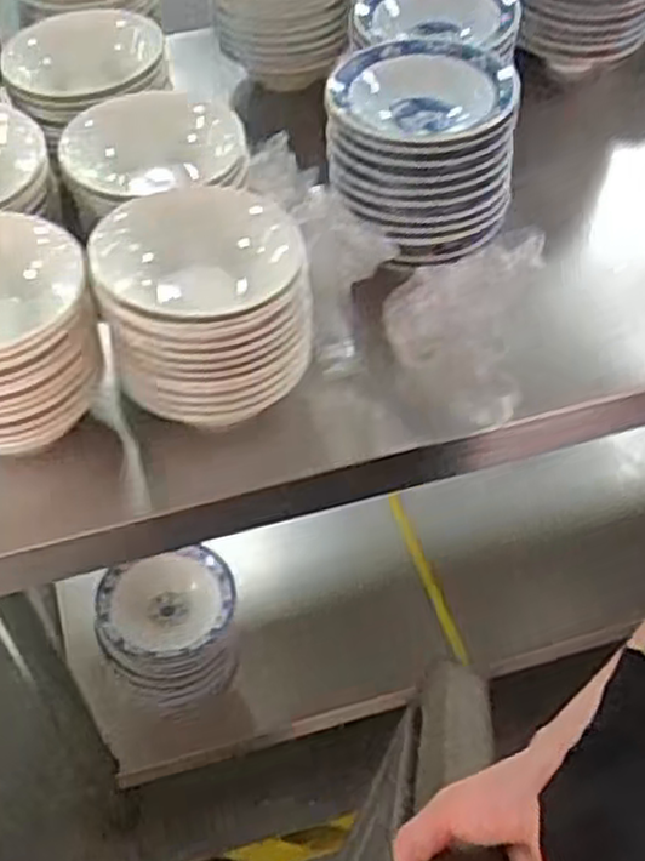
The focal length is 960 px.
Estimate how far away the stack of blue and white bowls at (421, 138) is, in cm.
93.2
